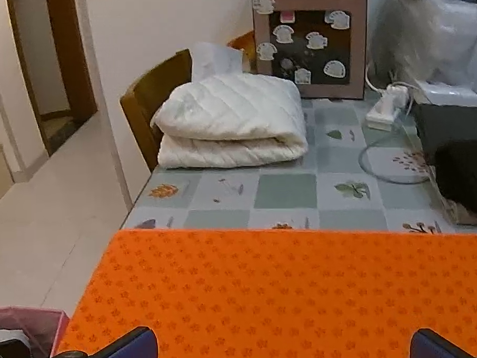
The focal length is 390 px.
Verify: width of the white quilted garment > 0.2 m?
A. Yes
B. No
A
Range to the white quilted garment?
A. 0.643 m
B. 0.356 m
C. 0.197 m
A
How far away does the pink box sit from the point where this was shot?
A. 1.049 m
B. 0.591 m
B
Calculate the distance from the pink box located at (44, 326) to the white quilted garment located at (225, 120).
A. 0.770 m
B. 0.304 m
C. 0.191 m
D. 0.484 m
D
